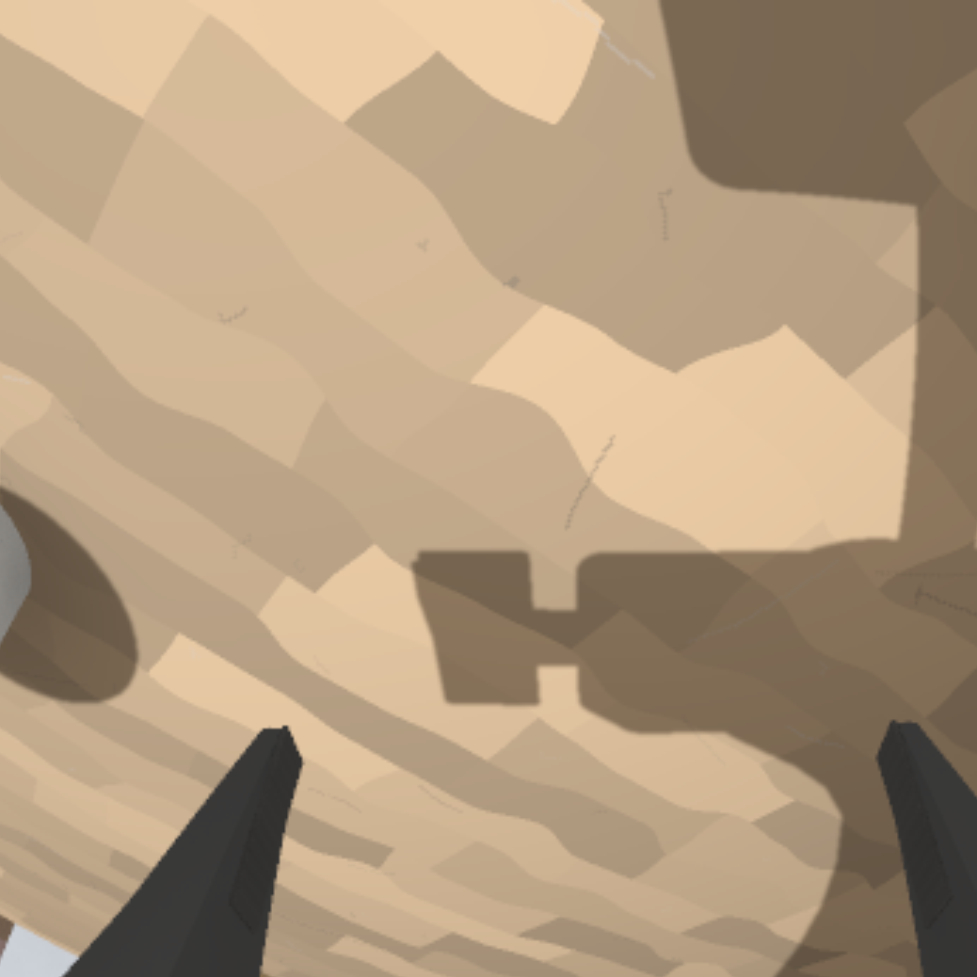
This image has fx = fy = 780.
Estimate the left/right move needed to align the gripper with pixel (x=77, y=264). Round it. Write numbers in words.
Answer: Left: ten centimetres.
Estimate the left/right move needed to align the gripper with pixel (x=924, y=554). Round it. Write numbers in words.
Answer: Right: seven centimetres.
Are the gripper fingertips closer than 4.9 centimetres to pixel (x=498, y=145)?
Answer: No.
How far forward, along the gripper's axis, is pixel (x=77, y=264) from the tips of the jaws? Round it. Write numbers in words.
Answer: Five centimetres.
